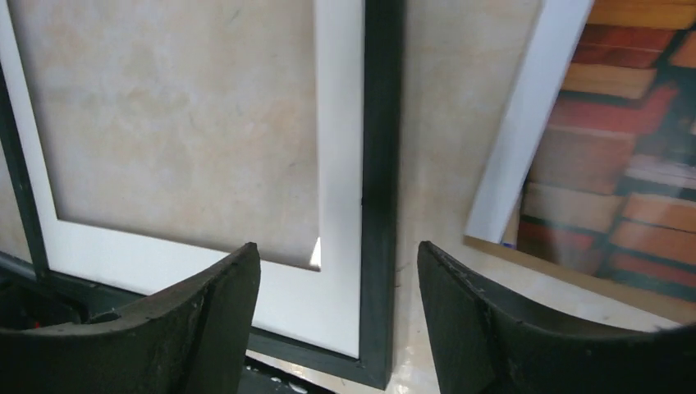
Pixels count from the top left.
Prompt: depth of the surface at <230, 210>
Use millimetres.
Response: 233 mm

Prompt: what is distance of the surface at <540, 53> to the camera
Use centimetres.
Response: 15 cm

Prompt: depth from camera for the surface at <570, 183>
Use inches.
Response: 6 in

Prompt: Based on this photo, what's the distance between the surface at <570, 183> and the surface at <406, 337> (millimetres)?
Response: 119 mm

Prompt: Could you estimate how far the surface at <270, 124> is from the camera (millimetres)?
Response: 206 mm

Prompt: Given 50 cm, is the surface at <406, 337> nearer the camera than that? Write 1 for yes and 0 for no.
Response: 1

